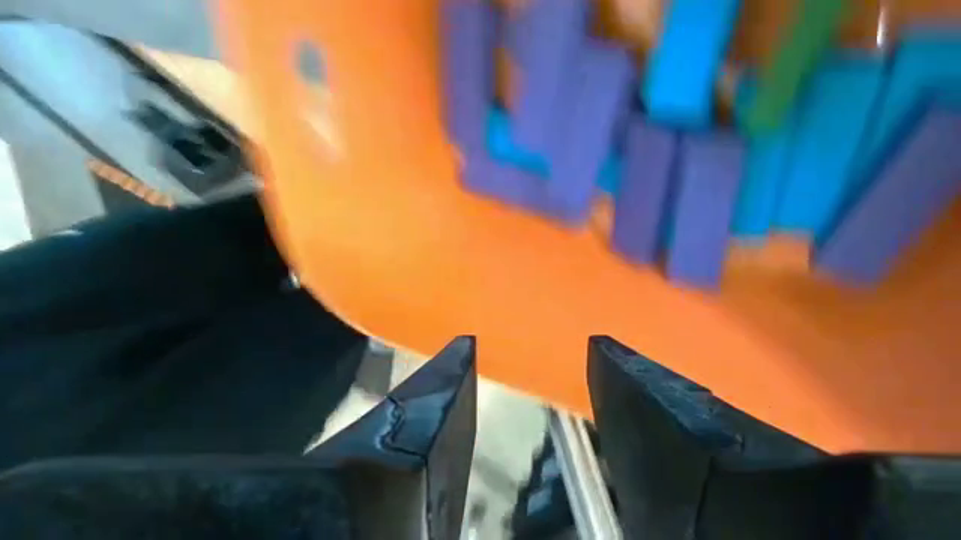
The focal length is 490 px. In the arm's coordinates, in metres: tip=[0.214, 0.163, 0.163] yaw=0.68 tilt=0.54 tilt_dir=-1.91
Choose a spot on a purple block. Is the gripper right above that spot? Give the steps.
Purple block: pixel (909, 197)
Where the gripper would land: (666, 136)
Error right in the picture ≈ 0.096 m
Error up in the picture ≈ -0.011 m
Picture right, in the arm's axes = (cos(yaw), sin(yaw)) = (cos(0.68), sin(0.68)) = (0.778, 0.629)
Picture up, in the arm's axes = (-sin(yaw), cos(yaw)) = (-0.629, 0.778)
Move = error right · picture right + error up · picture up = 0.096 · (0.778, 0.629) + (-0.011) · (-0.629, 0.778) = (0.082, 0.052) m
Target = tip + move = (0.214, 0.163) + (0.082, 0.052) = (0.296, 0.215) m
Length of the move = √(0.082² + 0.052²) = 0.097 m
Lined up (within 0.02 m)? 0.097 ≥ 0.02, so no
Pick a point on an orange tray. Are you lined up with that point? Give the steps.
Orange tray: pixel (796, 323)
Where the gripper would land: (666, 136)
Error right in the picture ≈ 0.079 m
Error up in the picture ≈ -0.081 m
Picture right, in the arm's axes = (cos(yaw), sin(yaw)) = (cos(0.68), sin(0.68)) = (0.778, 0.629)
Picture up, in the arm's axes = (-sin(yaw), cos(yaw)) = (-0.629, 0.778)
Move = error right · picture right + error up · picture up = 0.079 · (0.778, 0.629) + (-0.081) · (-0.629, 0.778) = (0.112, -0.013) m
Target = tip + move = (0.214, 0.163) + (0.112, -0.013) = (0.326, 0.150) m
Length of the move = √(0.112² + (-0.013)²) = 0.113 m
Lined up (within 0.02 m)? 0.113 ≥ 0.02, so no
